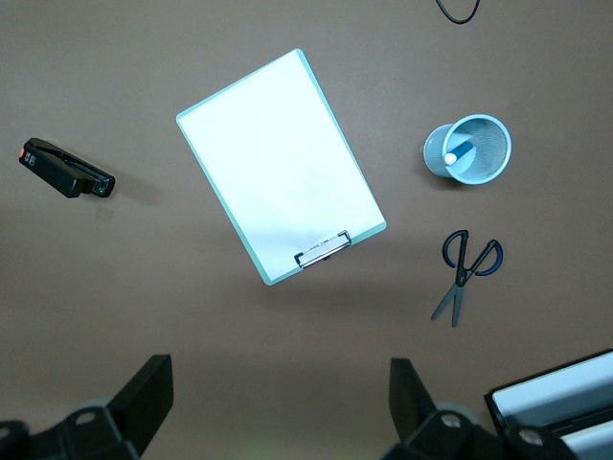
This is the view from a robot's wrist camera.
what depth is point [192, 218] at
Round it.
Roughly 61 centimetres.
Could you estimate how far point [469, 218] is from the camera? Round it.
Depth: 59 centimetres.
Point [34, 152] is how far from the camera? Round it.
54 centimetres, roughly.
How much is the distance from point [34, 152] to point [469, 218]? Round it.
Looks like 67 centimetres.
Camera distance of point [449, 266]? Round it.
Roughly 61 centimetres from the viewpoint.
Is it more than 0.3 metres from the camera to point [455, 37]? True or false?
True
